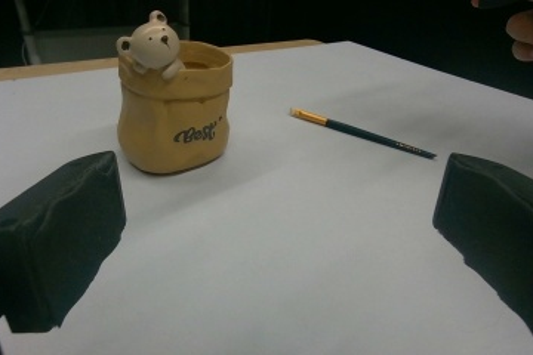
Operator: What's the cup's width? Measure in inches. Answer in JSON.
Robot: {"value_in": 2.9}
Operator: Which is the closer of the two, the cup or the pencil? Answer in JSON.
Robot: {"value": "cup"}
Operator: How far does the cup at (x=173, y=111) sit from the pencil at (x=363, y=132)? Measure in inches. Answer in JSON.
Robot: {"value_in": 7.9}
